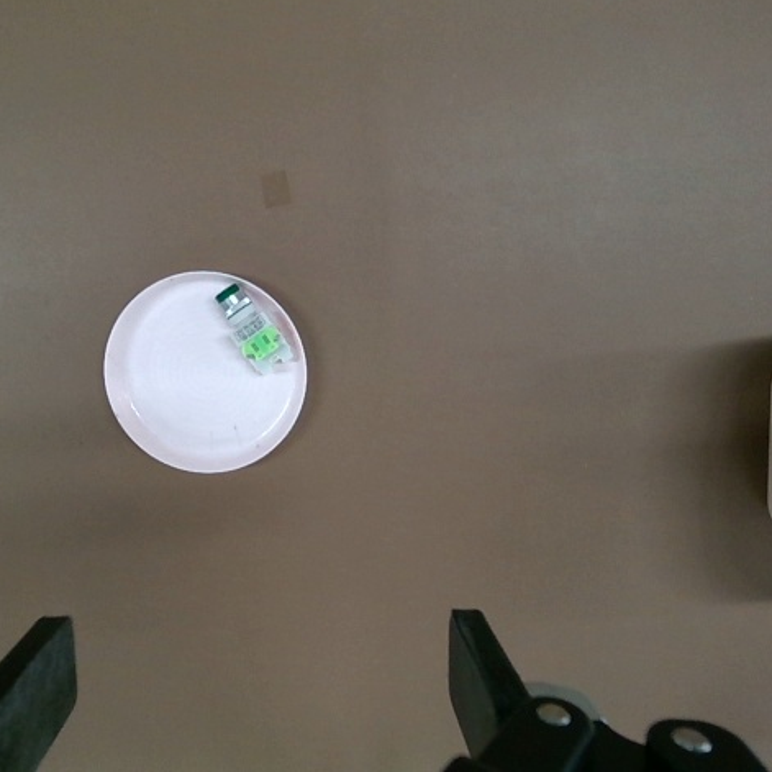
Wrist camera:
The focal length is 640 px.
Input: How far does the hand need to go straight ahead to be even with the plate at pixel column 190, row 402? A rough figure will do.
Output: It's 43 centimeters.
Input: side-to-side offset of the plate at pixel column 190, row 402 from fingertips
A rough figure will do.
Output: Approximately 10 centimeters to the left.
